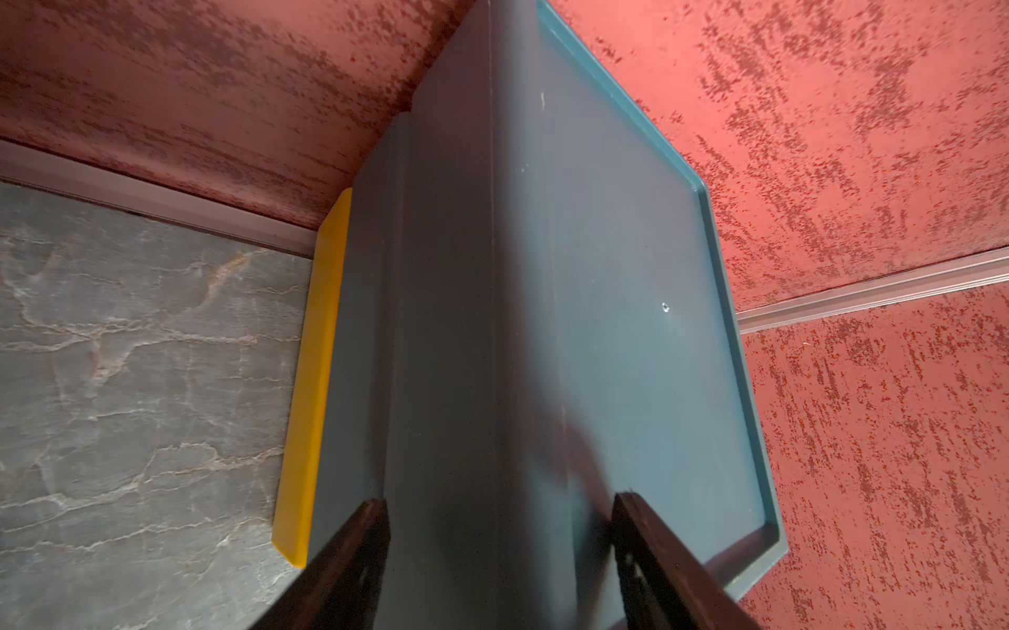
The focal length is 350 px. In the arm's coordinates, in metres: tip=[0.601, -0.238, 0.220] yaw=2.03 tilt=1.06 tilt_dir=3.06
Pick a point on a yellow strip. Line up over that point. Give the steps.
Yellow strip: pixel (299, 471)
Where the gripper would land: (501, 512)
Error right in the image ≈ -0.013 m
Error up in the image ≈ 0.008 m
Image right, in the arm's axes = (cos(yaw), sin(yaw)) = (cos(2.03), sin(2.03)) = (-0.443, 0.896)
Image up, in the arm's axes = (-sin(yaw), cos(yaw)) = (-0.896, -0.443)
Move = error right × image right + error up × image up = -0.013 × (-0.443, 0.896) + 0.008 × (-0.896, -0.443) = (-0.001, -0.015) m
New position = tip + move = (0.601, -0.238) + (-0.001, -0.015) = (0.600, -0.253) m
Distance to move = √((-0.001)² + (-0.015)²) = 0.015 m
Lined up before moving (within 0.02 m)? 0.015 < 0.02, so yes
